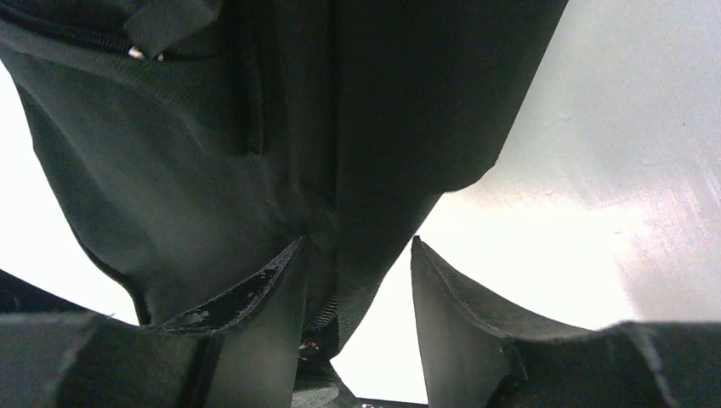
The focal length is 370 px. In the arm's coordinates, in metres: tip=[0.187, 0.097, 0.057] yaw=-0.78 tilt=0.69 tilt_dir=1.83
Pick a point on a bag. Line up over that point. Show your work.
Bag: pixel (248, 123)
Where the gripper would land: (372, 234)
Gap right in the image: about -0.063 m
Gap up in the image: about 0.037 m
Image right, in the arm's axes = (cos(yaw), sin(yaw)) = (cos(-0.78), sin(-0.78)) = (0.711, -0.703)
Image up, in the arm's axes = (-sin(yaw), cos(yaw)) = (0.703, 0.711)
Move = gap right * image right + gap up * image up = -0.063 * (0.711, -0.703) + 0.037 * (0.703, 0.711) = (-0.019, 0.071) m
New position = tip + move = (0.187, 0.097) + (-0.019, 0.071) = (0.168, 0.168) m
Length of the move = sqrt((-0.019)^2 + 0.071^2) = 0.073 m
Lined up before the move (within 0.02 m)? 0.073 >= 0.02, so no
